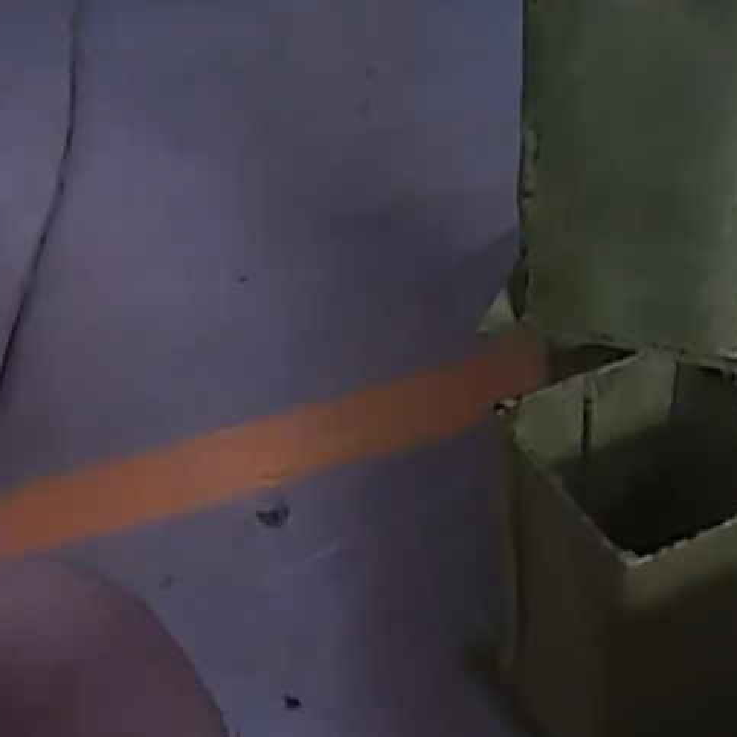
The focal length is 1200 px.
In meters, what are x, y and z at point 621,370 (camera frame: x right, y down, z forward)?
(0.155, 0.001, 0.748)

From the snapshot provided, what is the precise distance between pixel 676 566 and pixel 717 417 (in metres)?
0.141

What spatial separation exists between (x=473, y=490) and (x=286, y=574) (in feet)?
0.542

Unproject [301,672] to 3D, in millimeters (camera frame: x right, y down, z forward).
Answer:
(-50, 227, 895)

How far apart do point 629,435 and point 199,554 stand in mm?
371

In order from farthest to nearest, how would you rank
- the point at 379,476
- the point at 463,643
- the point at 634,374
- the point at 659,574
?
the point at 379,476
the point at 463,643
the point at 634,374
the point at 659,574

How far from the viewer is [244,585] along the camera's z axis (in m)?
0.957

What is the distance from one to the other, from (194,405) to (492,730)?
904 millimetres

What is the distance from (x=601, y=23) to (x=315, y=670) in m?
0.500

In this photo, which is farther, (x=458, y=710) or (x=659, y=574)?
(x=458, y=710)

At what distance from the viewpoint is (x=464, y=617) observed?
2.877ft

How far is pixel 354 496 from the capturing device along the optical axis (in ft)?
3.316

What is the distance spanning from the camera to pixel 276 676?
2.920 feet

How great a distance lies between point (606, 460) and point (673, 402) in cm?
6.8

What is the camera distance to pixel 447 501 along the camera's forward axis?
95.3cm

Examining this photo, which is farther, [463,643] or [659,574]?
[463,643]

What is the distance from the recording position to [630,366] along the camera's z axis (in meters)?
0.756

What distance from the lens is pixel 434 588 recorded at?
909 mm

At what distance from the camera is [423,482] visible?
990 millimetres

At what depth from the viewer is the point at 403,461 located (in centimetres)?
103.4

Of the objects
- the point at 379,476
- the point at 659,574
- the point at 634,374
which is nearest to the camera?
the point at 659,574

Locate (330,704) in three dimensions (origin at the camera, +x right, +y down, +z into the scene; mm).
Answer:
(-28, 245, 875)

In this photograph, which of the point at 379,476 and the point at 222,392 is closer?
the point at 379,476
